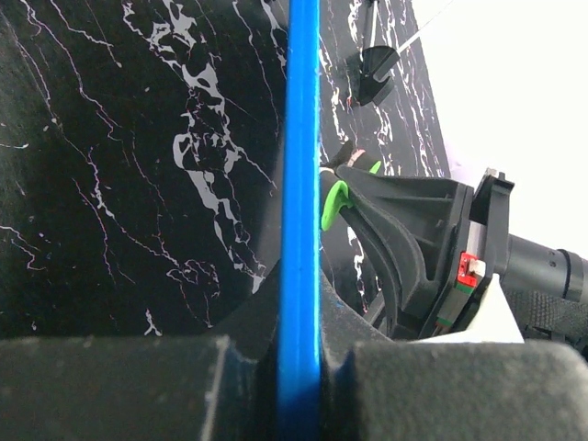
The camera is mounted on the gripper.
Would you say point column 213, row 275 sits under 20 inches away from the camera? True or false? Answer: true
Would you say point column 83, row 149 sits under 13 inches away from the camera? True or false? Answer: true
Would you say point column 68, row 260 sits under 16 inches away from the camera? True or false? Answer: true
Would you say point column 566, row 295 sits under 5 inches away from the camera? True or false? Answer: false
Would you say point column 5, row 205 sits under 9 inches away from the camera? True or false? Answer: true
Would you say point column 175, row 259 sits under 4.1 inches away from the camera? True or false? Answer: false
